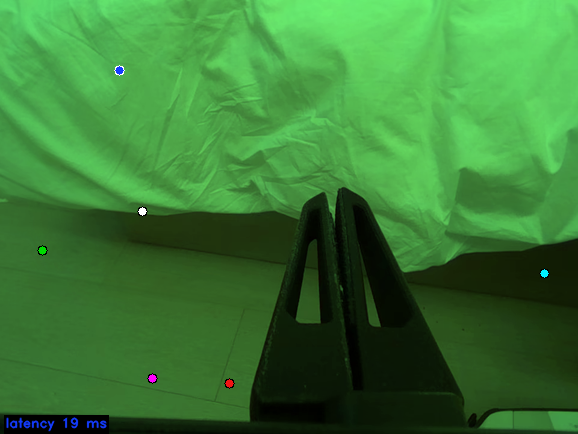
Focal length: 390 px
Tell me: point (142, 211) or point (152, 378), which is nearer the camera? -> point (142, 211)
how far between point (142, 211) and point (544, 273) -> approximately 0.769 m
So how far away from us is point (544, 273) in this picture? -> approximately 0.773 m
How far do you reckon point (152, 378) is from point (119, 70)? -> approximately 0.544 m
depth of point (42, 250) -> approximately 0.970 m
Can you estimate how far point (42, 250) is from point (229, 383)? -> approximately 0.591 m
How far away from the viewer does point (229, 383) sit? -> approximately 0.731 m
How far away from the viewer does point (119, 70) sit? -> approximately 0.513 m
